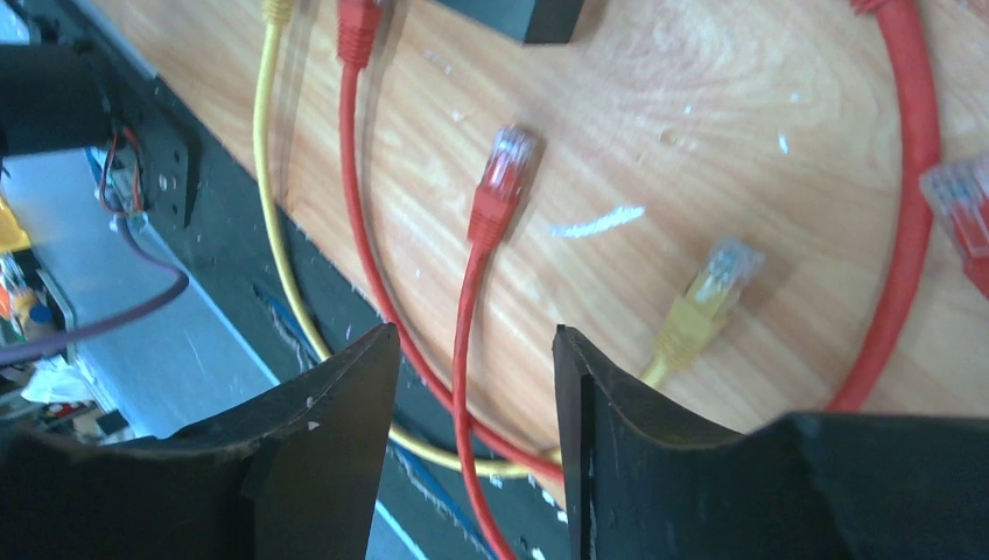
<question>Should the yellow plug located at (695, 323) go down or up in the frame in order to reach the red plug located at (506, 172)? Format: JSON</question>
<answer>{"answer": "up"}</answer>
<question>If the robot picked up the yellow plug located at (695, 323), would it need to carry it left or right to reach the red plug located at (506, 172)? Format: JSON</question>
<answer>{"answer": "left"}</answer>
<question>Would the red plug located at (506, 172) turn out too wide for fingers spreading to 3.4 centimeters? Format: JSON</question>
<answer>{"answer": false}</answer>
